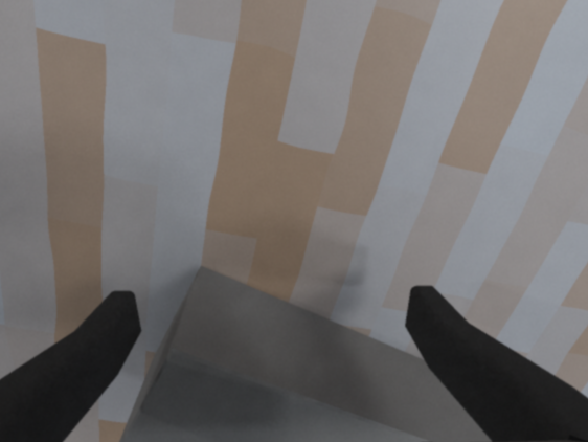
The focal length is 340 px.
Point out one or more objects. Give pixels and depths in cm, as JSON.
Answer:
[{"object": "block", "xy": [283, 381], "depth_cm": 8.9}]

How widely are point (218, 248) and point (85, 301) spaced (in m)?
0.052

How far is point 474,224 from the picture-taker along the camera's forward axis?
0.113 meters

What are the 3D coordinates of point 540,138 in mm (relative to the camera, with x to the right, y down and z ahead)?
(73, -25, 103)

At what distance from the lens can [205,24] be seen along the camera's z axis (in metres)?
0.084

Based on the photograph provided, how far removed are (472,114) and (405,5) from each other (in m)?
0.036

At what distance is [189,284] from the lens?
0.380 feet

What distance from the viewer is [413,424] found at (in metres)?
0.102

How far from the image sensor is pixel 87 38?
8.3cm

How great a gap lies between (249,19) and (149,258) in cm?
7.9

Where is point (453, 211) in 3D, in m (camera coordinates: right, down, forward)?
(0.051, -0.003, 0.111)

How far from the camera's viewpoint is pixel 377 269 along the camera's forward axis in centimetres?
11.8

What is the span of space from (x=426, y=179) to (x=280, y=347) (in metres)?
0.067

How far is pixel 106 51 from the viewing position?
0.084 metres

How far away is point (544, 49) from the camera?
0.303 ft
